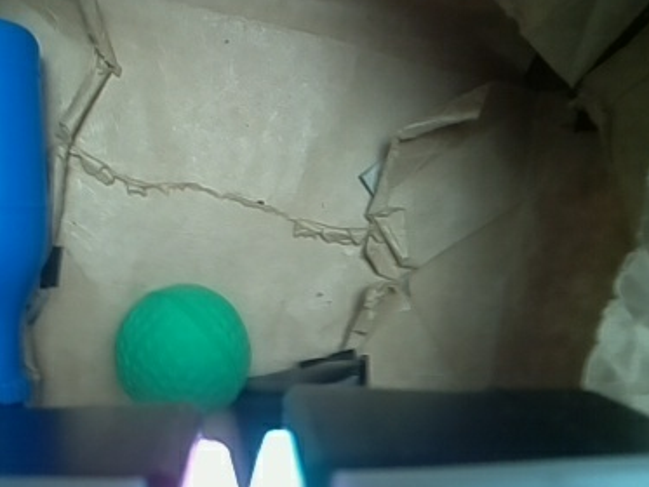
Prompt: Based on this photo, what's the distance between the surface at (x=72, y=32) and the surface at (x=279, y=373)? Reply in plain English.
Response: About 135 millimeters.

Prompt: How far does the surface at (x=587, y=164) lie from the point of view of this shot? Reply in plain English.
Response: It's about 196 millimeters away.

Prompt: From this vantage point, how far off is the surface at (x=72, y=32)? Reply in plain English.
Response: The depth is 178 millimeters.

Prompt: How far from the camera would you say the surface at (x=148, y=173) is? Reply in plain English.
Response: 187 millimeters.

